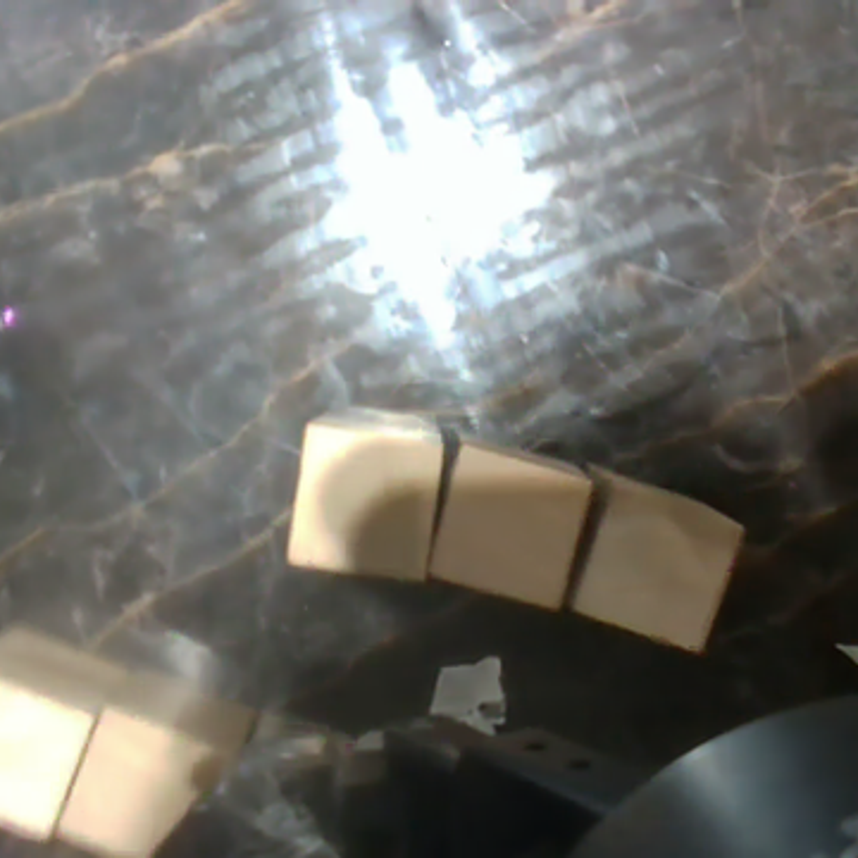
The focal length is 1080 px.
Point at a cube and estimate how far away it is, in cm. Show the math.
Pixel: (663, 549)
Endpoints: (626, 627), (670, 493)
Size in pixels = √((670 − 626)² + (627 − 493)²) = 141 px
True size ≈ 3.1 cm
Distance from the camera = focal length × true size ÷ size in pixels = 1080 × 3.1 ÷ 141 = 23.7 cm
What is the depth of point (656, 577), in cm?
23.4
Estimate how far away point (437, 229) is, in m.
0.256
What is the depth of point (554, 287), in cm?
25.8
